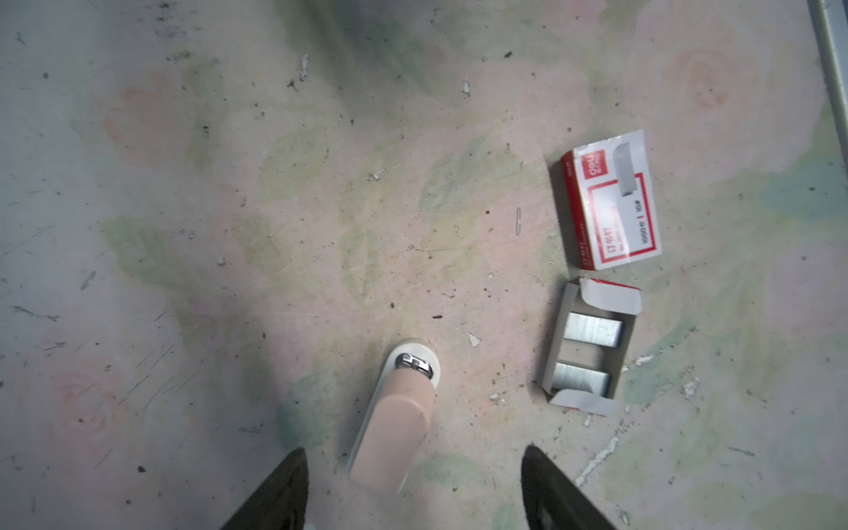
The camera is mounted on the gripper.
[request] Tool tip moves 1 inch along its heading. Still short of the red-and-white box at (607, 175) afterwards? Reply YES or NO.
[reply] YES
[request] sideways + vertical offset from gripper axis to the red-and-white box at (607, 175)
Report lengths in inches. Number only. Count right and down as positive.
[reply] 3.5, -2.8
